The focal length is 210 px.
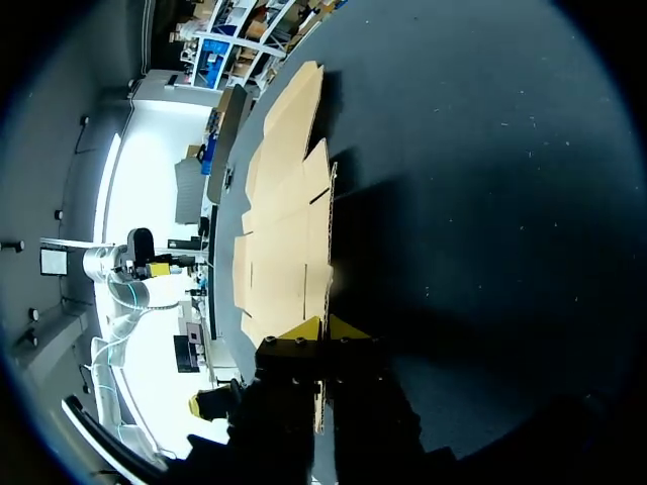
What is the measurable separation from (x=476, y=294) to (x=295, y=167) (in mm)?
181

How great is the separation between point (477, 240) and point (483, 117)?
0.061 metres

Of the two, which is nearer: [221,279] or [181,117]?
[221,279]

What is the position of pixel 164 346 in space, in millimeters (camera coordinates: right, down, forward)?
(-2539, 1628, 2343)

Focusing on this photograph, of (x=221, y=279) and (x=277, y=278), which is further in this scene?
(x=221, y=279)

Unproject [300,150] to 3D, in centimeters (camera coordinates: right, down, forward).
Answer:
(-2.4, -8.9, 19.0)

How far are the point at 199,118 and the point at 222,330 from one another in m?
3.553

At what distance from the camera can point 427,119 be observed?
0.315 ft

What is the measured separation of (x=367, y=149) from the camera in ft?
0.443

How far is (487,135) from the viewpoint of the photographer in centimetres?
6.8

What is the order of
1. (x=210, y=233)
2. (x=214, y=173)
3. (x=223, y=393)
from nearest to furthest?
1. (x=210, y=233)
2. (x=214, y=173)
3. (x=223, y=393)

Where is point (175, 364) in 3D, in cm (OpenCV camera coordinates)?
(-240.9, 195.2, 236.8)

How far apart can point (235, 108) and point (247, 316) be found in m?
2.170

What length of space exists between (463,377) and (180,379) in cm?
397.4

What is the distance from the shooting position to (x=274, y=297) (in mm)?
214

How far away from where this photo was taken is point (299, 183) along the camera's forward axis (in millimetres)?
186

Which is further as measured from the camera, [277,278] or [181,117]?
[181,117]

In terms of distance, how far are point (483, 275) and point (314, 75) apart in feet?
0.849

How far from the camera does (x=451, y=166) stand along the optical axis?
0.283 feet

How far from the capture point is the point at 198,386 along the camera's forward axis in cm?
247.2

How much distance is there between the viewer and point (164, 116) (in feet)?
7.538

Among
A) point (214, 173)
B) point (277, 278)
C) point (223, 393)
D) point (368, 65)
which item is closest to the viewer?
point (368, 65)

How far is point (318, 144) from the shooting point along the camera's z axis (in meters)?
0.164
